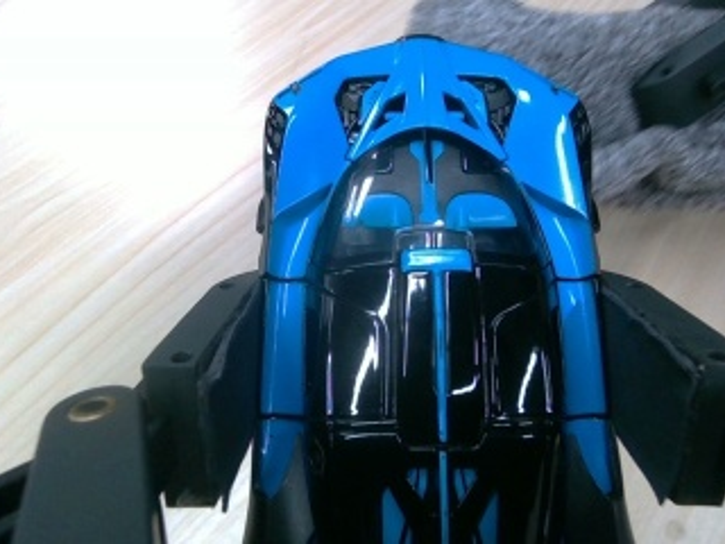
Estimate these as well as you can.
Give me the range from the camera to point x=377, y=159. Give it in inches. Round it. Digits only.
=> 3
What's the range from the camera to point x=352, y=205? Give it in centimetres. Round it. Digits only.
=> 9
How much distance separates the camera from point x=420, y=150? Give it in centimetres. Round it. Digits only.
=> 9
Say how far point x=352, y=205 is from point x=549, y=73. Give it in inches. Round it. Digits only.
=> 4
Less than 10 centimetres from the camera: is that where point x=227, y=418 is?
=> Yes.
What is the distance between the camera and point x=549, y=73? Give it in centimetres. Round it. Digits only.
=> 15
